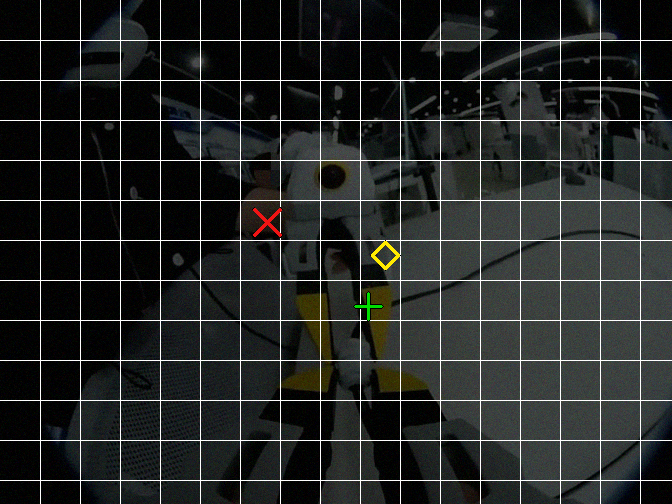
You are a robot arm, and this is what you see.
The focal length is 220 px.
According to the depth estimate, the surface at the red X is 32.4cm from the camera.
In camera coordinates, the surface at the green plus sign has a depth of 14.3cm.
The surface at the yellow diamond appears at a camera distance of 17.4cm.
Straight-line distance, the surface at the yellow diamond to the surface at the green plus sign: 4.9cm.
